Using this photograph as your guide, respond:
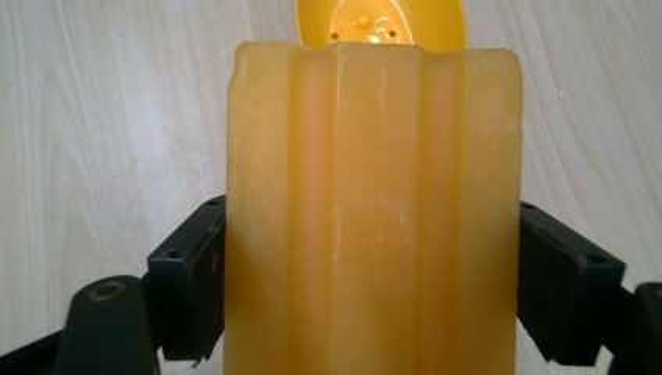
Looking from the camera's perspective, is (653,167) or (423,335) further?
(653,167)

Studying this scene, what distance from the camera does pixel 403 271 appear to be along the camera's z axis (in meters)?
0.075

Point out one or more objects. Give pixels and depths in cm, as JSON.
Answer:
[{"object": "ridged pale-orange block", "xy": [373, 210], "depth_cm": 7.4}]

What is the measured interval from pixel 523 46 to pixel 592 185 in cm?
9.9

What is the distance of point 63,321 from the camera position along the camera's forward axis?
17.8 centimetres

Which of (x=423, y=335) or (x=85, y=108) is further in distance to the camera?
(x=85, y=108)

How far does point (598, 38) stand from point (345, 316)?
0.266 metres

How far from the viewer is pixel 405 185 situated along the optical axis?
0.244ft

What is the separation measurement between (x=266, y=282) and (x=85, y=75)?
198 millimetres

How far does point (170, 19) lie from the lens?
207mm

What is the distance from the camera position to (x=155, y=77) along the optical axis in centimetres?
20.1

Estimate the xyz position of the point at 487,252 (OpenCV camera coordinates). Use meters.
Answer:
(0.036, 0.015, 0.076)

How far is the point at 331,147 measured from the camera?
0.242 feet

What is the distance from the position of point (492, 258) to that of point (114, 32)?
23.6 centimetres

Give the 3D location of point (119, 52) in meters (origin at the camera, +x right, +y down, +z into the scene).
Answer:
(-0.126, -0.081, 0.202)

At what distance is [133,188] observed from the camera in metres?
0.191

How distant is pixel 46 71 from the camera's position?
196 mm
